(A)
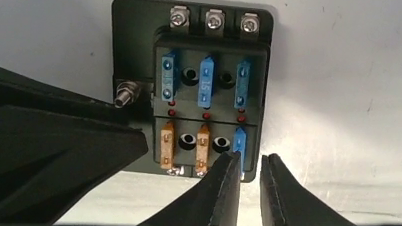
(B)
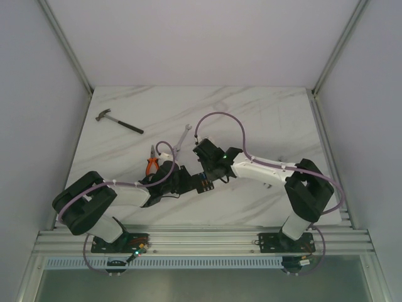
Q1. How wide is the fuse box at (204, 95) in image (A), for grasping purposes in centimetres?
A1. about 7.1 cm

